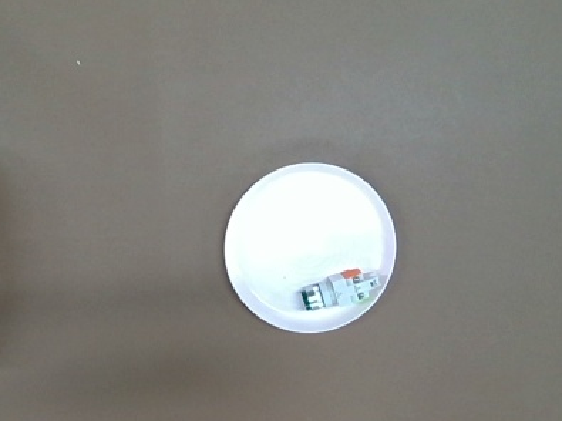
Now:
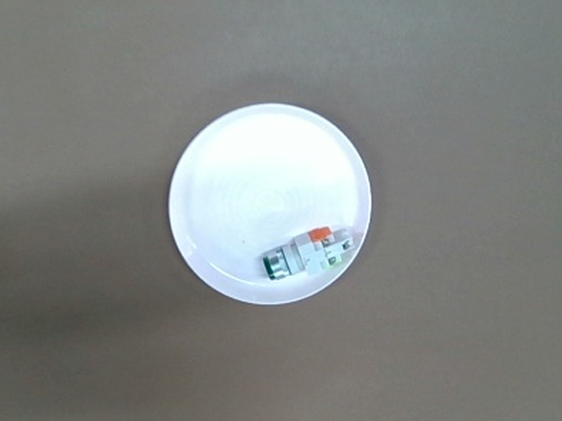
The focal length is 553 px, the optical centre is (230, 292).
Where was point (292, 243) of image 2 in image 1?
[327, 280]
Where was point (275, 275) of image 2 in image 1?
[311, 306]
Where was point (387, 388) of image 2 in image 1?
out of view
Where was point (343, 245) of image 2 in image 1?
[371, 283]
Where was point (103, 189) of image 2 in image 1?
[169, 225]
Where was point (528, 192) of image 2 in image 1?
[529, 251]
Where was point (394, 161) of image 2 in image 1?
[416, 217]
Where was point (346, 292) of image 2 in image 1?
[370, 328]
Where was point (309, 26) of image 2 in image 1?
[350, 105]
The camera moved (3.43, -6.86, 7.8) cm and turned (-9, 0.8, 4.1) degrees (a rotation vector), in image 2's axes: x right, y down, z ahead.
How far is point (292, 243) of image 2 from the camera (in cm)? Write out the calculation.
In image 1: (327, 280)
Lens distortion: small
Corrected for the turn = (327, 280) rotated by (9, -0.8, -4.1) degrees = (316, 185)
Parallax in y = 185 - 243 = -58 px
Pixels from centre = 185 - 292 = -107 px
Depth = (focal length · move down - pixels from centre · move ahead) / parallax = (553 · (-6.86) - (-107) · 7.8) / (-58) = (-3793.58 - (-834.6)) / (-58) = -2958.98 / (-58) = 51.0 cm
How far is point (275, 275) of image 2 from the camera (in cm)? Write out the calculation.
In image 1: (311, 306)
Lens distortion: small
Corrected for the turn = (311, 306) rotated by (9, -0.8, -4.1) degrees = (301, 213)
Parallax in y = 213 - 275 = -62 px
Pixels from centre = 213 - 292 = -79 px
Depth = (focal length · move down - pixels from centre · move ahead) / parallax = (553 · (-6.86) - (-79) · 7.8) / (-62) = (-3793.58 - (-616.2)) / (-62) = -3177.38 / (-62) = 51.2 cm
